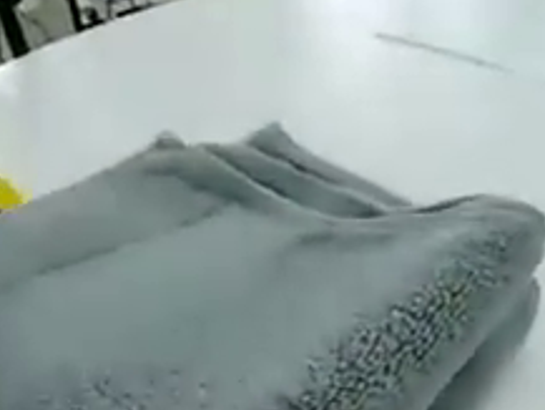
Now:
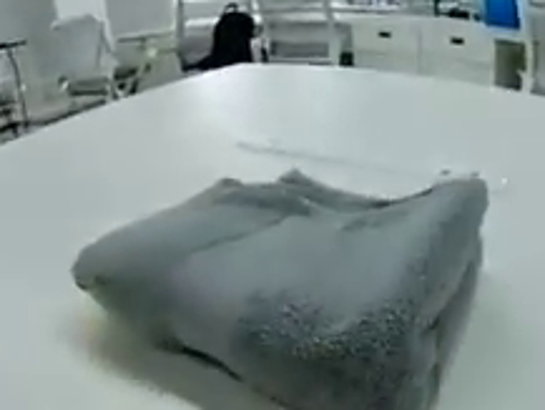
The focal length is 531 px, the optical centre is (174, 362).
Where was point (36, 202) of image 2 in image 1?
[156, 70]
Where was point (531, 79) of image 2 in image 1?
out of view
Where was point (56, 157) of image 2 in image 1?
[179, 30]
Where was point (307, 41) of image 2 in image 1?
out of view
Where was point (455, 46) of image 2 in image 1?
out of view
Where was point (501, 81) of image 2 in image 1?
out of view
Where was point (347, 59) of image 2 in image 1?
out of view
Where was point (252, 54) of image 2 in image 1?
out of view
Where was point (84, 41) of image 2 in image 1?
out of view
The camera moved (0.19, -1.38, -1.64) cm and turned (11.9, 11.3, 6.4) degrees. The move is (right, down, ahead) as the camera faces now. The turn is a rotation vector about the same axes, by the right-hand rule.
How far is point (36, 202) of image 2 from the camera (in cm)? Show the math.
Match in image 1: (156, 70)
Lens distortion: too large to triangulate
Estimated depth ~ 52.7 cm
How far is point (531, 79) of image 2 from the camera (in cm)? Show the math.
Match in image 1: out of view, so can't triangulate
Estimated depth ~ 181.8 cm
